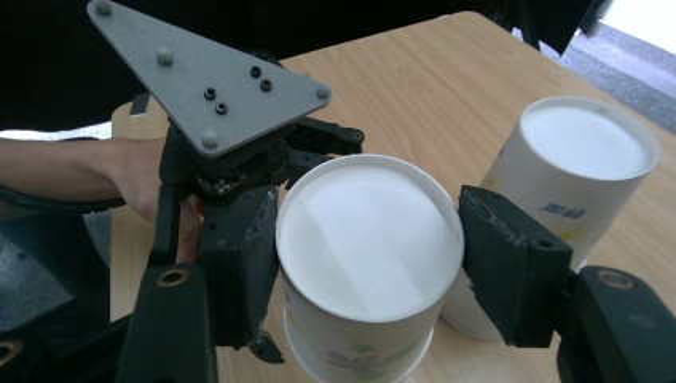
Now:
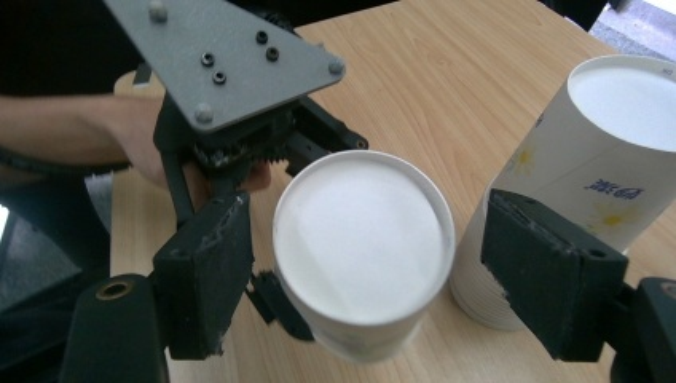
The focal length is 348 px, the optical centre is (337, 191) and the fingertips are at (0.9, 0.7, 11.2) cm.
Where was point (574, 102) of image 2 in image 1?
[527, 137]
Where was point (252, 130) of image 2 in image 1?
[251, 155]
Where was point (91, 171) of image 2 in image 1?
[90, 209]
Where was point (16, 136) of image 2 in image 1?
[20, 178]
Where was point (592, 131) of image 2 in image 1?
[540, 162]
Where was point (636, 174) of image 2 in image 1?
[579, 198]
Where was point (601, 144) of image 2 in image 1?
[549, 173]
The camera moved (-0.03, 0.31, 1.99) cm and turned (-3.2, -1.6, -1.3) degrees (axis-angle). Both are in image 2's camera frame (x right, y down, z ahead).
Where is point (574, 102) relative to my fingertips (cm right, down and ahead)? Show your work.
Match in image 1: (527, 137)
Lens distortion: small
Without the rotation = (527, 137) rotated by (3.2, 1.6, 1.3) degrees = (543, 120)
Shift in x = 543 − 574 = -31 px
Pixels from centre = 543 − 337 = 206 px
Depth = (focal length × move right − pixels from centre × move ahead) / shift = (348 × (-0.03) − 206 × 1.99) / (-31) = (-10.44 − 409.94) / (-31) = -420.38 / (-31) = 13.6 cm
Right of the camera = (x − centre x) × depth / focal length = (574 − 337) × 13.6 / 348 = 9.3 cm
Down from the camera = (y − centre y) × depth / focal length = (102 − 191) × 13.6 / 348 = -3.5 cm
From the fingertips = (right, down, depth) − fingertips = (9.3, -3.5, 13.6) − (0.9, 0.7, 11.2) = (8.4, -4.2, 2.4) cm
Is that point where the fingertips would close? no
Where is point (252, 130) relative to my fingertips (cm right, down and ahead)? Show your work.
Match in image 1: (251, 155)
Lens distortion: small
Without the rotation = (251, 155) rotated by (3.2, 1.6, 1.3) degrees = (262, 134)
Shift in x = 262 − 252 = 10 px
Pixels from centre = 262 − 337 = -75 px
Depth = (focal length × move right − pixels from centre × move ahead) / shift = (348 × (-0.03) − (-75) × 1.99) / 10 = (-10.44 − (-149.25)) / 10 = 138.81 / 10 = 13.9 cm
Right of the camera = (x − centre x) × depth / focal length = (252 − 337) × 13.9 / 348 = -3.4 cm
Down from the camera = (y − centre y) × depth / focal length = (130 − 191) × 13.9 / 348 = -2.4 cm
From the fingertips = (right, down, depth) − fingertips = (-3.4, -2.4, 13.9) − (0.9, 0.7, 11.2) = (-4.3, -3.1, 2.7) cm
Is that point where the fingertips would close? no
